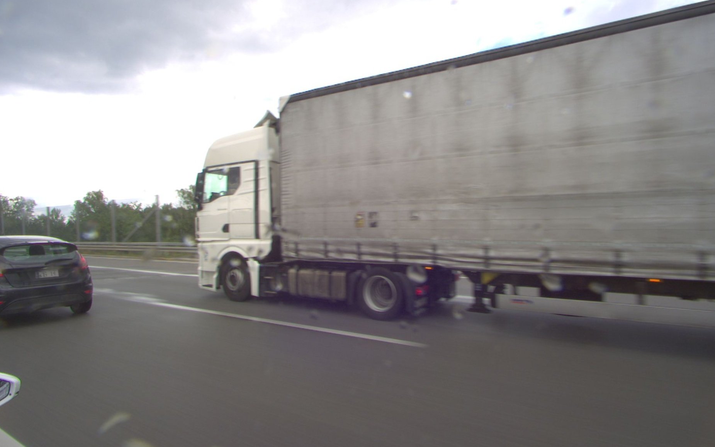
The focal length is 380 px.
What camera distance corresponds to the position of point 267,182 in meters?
7.82

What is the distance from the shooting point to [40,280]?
5212 mm

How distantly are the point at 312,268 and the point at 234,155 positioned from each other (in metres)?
3.18

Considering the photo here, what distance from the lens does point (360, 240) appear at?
6506mm

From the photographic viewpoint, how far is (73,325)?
609 centimetres

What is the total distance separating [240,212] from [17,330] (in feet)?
13.4

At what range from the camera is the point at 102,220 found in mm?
57952

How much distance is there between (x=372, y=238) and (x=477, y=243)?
172cm

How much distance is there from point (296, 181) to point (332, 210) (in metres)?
1.07

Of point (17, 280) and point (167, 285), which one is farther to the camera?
point (167, 285)

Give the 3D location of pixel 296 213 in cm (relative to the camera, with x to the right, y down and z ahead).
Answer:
(-118, -18, 737)

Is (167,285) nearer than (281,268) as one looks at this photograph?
No

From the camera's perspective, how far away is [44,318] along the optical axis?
5288mm

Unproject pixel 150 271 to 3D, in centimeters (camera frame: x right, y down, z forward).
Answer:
(-818, 183, 1485)

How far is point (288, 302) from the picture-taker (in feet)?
24.8

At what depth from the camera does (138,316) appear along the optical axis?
6.85 metres

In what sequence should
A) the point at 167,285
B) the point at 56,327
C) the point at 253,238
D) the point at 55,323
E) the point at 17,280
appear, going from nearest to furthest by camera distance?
the point at 17,280 → the point at 56,327 → the point at 55,323 → the point at 253,238 → the point at 167,285

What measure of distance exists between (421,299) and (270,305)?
3.26 m

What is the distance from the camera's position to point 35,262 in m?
5.36

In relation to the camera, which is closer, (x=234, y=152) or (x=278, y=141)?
(x=278, y=141)

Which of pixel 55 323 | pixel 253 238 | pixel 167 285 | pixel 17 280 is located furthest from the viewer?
pixel 167 285

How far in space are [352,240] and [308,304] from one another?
2.14 meters

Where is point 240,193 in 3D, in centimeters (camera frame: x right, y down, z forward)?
(-250, -62, 809)
